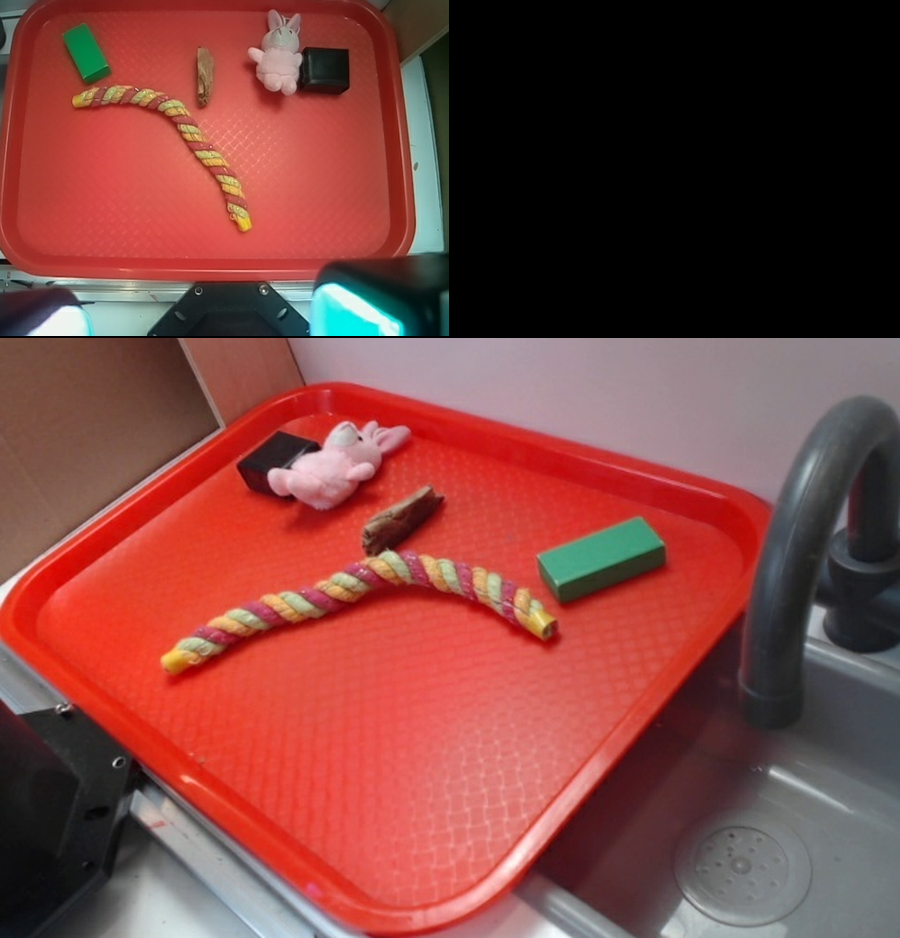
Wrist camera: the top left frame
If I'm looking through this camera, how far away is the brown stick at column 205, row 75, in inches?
11.2 in
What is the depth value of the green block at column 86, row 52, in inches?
11.7 in
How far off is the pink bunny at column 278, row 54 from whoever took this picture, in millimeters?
281 mm
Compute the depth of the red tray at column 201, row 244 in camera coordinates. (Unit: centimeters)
28.6 cm
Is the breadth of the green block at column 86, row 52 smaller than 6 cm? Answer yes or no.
yes
